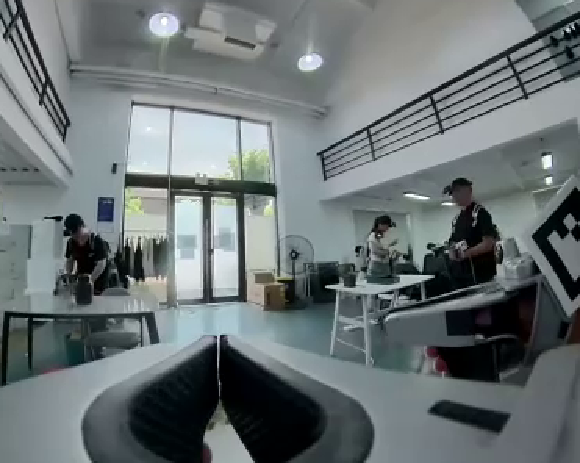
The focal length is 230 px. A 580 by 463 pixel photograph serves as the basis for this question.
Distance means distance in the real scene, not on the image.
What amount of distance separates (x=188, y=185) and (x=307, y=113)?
397.0 cm

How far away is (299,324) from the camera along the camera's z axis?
383.5 centimetres

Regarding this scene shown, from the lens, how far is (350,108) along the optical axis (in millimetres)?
5601

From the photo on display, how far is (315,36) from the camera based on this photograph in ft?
15.743

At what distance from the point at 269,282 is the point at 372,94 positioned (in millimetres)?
4754

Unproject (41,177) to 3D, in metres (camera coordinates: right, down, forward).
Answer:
(-4.374, -0.965, 2.683)

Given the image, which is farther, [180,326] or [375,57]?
[375,57]

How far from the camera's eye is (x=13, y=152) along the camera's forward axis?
1850mm

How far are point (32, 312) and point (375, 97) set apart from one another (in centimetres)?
644.8

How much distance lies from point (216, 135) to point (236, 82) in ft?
4.622

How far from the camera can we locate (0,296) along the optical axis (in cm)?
191.6

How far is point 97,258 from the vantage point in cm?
197.3

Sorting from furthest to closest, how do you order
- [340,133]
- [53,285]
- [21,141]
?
[340,133], [53,285], [21,141]

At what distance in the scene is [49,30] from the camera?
166.4 centimetres

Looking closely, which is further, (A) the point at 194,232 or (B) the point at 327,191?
(B) the point at 327,191

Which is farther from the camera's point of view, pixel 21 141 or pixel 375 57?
pixel 375 57

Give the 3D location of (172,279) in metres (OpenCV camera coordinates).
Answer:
(-2.300, 1.003, 4.324)

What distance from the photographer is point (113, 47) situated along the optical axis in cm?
340.4

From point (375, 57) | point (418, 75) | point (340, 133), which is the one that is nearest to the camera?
point (418, 75)

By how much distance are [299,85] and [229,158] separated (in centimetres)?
308.2

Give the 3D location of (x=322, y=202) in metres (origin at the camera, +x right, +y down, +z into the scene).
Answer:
(0.874, -0.754, 6.422)

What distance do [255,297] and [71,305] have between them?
12.960 feet

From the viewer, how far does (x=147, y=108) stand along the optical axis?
14.097 ft
